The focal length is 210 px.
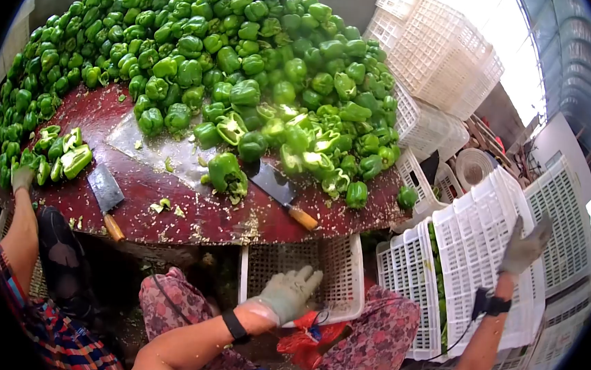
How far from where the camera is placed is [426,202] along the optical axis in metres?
0.793

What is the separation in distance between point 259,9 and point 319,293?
1.121m

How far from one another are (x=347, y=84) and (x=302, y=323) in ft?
2.670

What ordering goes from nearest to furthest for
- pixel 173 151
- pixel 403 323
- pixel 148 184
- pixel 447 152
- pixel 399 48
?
pixel 403 323, pixel 148 184, pixel 173 151, pixel 399 48, pixel 447 152

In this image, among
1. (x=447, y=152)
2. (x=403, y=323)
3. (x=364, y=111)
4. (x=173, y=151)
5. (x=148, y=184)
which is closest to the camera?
(x=403, y=323)

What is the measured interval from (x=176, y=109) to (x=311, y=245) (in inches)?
28.70

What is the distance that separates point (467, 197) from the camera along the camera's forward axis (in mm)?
465

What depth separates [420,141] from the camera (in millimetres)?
908

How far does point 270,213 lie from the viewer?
567 mm

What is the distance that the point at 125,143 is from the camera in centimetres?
48.3

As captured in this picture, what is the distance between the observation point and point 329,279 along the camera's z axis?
74.1 cm

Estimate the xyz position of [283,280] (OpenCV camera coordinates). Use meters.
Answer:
(-0.023, 0.174, 0.357)

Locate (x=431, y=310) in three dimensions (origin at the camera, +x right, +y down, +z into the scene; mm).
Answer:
(401, 391, 456)

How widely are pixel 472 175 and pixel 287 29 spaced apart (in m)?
1.485

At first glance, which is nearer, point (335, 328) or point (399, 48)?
point (335, 328)

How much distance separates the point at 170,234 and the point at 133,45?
30.33 inches

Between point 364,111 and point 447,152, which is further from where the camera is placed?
point 447,152

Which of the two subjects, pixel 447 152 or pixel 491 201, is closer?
pixel 491 201

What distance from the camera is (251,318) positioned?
0.272 m

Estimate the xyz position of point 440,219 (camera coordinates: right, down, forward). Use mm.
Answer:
(451, 119, 546)

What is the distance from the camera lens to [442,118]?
2.793 ft

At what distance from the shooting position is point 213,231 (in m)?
0.489

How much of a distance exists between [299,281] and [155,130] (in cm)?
57.0
